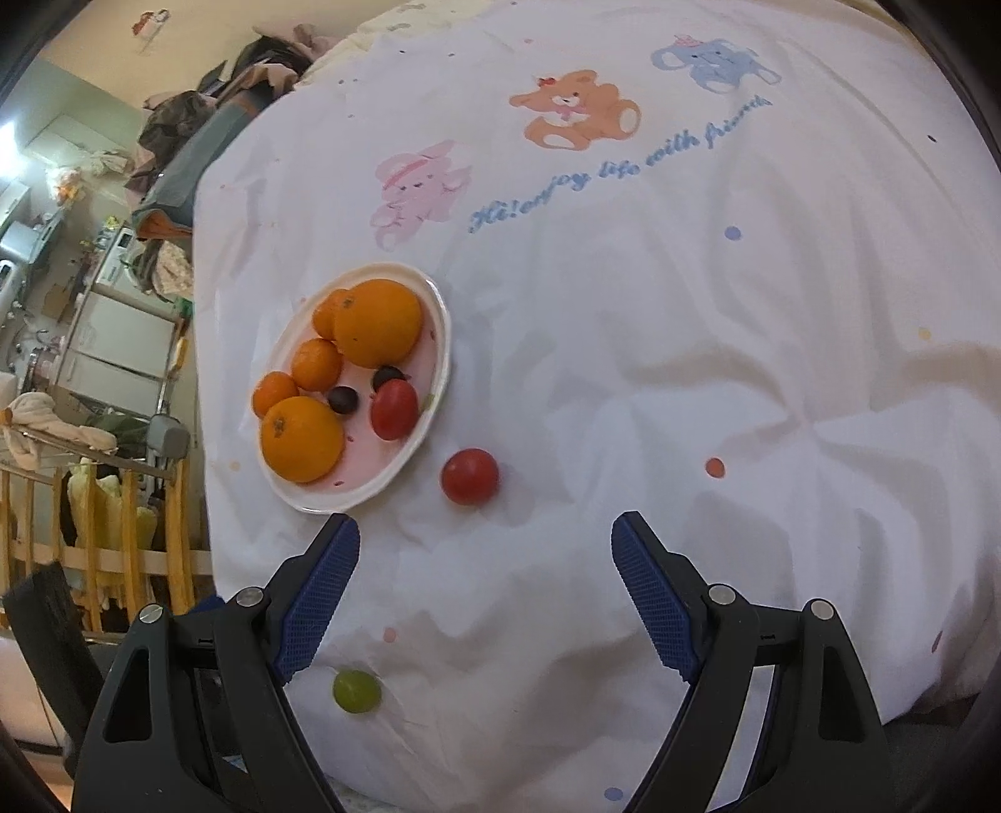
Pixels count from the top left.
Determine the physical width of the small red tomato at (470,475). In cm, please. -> 3.2 centimetres.
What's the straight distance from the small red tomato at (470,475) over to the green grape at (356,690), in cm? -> 15.4 centimetres.
